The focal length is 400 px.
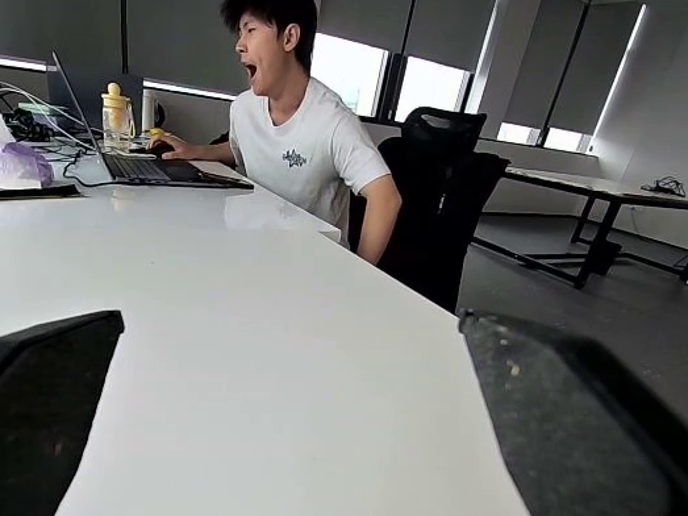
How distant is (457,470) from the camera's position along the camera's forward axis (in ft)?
0.756

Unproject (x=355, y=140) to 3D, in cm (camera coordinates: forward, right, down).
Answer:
(94.9, 2.4, -26.6)

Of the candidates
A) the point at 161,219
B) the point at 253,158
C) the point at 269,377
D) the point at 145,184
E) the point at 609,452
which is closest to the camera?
the point at 609,452

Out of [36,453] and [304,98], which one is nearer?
[36,453]

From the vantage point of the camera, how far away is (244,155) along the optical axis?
1.100 meters

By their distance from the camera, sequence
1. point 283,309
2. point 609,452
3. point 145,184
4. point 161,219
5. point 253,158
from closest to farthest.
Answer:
1. point 609,452
2. point 283,309
3. point 161,219
4. point 145,184
5. point 253,158

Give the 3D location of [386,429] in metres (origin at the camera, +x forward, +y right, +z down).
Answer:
(0.251, 0.027, 0.111)

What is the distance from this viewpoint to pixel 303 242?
1.967 ft

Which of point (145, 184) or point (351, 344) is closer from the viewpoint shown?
point (351, 344)

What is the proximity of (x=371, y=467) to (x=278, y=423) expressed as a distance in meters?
0.062

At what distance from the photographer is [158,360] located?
0.901ft

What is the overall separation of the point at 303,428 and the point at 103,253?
337 millimetres

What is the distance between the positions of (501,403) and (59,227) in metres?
0.581

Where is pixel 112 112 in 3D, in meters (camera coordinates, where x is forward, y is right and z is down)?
(1.143, -0.666, -0.418)

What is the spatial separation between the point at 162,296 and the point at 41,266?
0.137 m

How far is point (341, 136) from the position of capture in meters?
0.955

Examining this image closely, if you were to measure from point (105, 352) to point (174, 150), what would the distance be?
117.5 centimetres

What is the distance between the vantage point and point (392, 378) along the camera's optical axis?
308 mm

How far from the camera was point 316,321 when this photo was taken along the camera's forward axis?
0.373 m

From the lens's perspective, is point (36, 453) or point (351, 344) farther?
point (351, 344)

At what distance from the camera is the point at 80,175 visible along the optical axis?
76.2 cm

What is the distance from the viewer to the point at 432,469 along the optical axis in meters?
0.226

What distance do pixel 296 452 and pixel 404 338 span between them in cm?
17.7
